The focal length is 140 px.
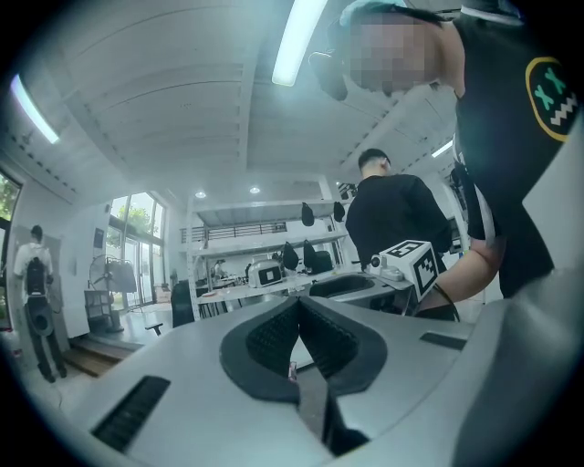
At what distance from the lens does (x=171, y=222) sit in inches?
216.65

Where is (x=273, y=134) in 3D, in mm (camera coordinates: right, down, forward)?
(-275, -1348, 1667)

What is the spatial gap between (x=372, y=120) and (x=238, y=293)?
110.73 inches

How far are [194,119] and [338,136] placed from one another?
199.5cm

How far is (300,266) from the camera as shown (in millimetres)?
1921

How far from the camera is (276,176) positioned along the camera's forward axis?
7.393ft

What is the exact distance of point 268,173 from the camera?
2150 mm

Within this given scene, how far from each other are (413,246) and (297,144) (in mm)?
2227

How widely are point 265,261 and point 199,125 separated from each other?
178.4 centimetres

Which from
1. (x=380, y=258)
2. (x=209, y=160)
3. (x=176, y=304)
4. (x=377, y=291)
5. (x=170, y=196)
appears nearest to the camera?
(x=377, y=291)

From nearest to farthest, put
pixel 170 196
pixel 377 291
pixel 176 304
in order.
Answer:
1. pixel 377 291
2. pixel 176 304
3. pixel 170 196

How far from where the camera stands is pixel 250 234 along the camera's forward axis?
752.5cm

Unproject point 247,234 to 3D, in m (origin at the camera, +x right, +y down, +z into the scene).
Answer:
(-2.556, 0.188, 7.520)

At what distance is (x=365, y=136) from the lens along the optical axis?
6.139 ft

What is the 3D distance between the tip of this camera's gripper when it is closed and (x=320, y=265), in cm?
149.3

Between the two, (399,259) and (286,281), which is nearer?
(399,259)

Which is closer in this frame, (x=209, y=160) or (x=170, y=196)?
(x=209, y=160)

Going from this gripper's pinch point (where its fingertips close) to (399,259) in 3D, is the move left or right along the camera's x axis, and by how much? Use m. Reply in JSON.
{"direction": "right", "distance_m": 0.155}

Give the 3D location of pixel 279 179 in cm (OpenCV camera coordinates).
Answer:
(-23.8, -92.4, 232.7)

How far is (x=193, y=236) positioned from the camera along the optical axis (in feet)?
21.144

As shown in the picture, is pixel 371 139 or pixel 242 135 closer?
pixel 242 135

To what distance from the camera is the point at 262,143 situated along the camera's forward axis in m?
1.780

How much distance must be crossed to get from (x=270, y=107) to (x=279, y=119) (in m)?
0.221

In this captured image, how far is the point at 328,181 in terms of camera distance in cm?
239.2

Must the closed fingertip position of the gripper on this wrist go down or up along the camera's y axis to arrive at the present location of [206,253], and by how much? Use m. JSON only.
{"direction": "down", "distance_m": 0.141}

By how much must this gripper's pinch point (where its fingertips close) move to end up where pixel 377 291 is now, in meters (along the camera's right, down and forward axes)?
(0.107, 0.029, 0.053)

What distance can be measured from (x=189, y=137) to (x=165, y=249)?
6121mm
